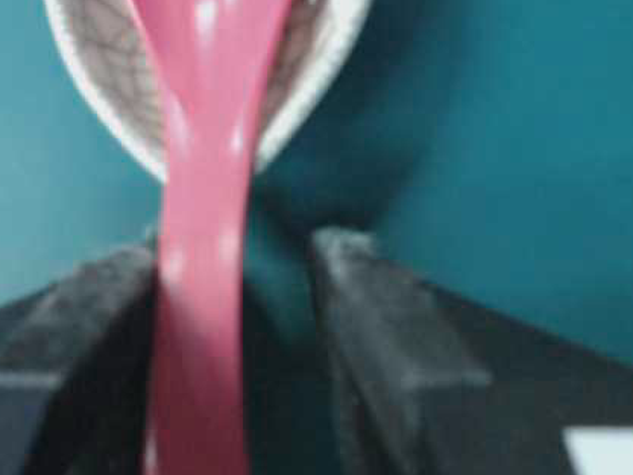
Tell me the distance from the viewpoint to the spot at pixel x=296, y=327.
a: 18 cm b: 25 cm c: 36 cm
a
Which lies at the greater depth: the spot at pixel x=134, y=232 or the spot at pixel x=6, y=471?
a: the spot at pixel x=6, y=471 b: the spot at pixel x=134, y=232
b
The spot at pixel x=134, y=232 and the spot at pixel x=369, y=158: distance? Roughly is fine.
5 cm
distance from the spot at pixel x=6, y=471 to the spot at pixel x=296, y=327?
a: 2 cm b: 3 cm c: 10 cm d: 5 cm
c
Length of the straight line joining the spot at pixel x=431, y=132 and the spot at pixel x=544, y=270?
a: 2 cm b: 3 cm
b
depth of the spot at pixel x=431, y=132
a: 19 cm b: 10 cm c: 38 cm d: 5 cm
a
